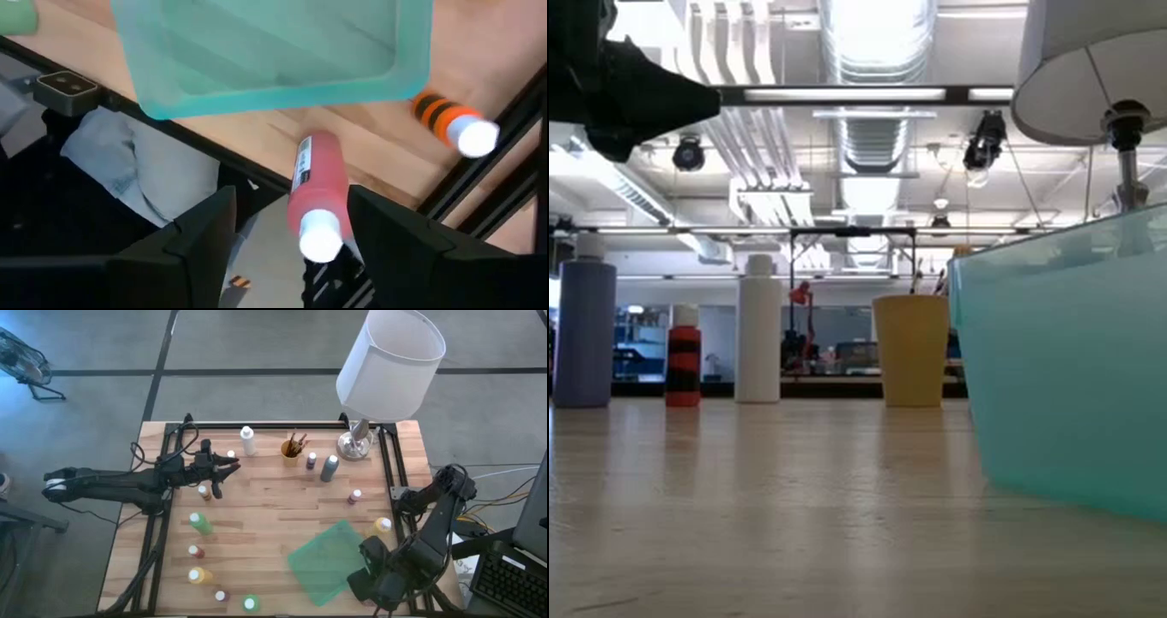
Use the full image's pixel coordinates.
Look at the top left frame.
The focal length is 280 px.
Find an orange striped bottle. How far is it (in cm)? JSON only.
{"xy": [452, 122], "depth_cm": 21.3}
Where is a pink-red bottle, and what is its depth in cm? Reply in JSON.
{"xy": [316, 196], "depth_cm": 19.7}
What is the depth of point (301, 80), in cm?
29.6
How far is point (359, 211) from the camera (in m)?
0.097
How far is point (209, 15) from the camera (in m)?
0.284
